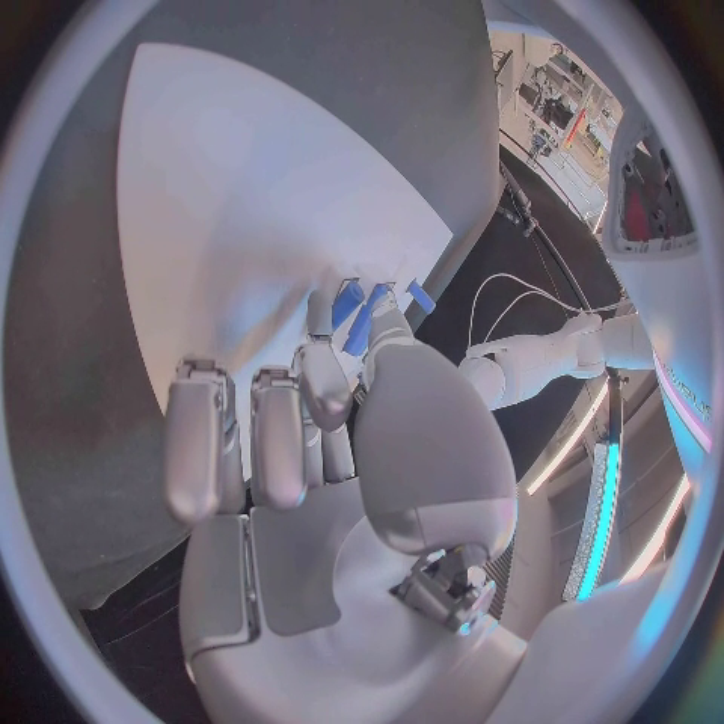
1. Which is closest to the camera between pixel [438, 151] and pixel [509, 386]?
Pixel [438, 151].
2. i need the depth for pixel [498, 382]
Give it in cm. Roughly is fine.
33 cm.
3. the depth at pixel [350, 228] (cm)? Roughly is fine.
12 cm.
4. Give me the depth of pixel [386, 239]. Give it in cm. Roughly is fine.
16 cm.
